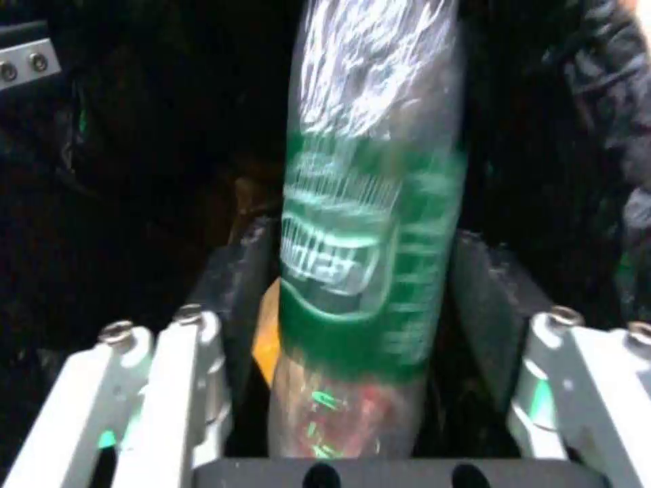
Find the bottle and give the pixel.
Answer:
(369,230)

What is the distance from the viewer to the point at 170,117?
7.20 inches

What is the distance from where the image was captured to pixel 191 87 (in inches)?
7.04

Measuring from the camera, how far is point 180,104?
181mm

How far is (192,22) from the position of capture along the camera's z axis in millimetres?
161

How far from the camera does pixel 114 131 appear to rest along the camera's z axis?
17.3 centimetres
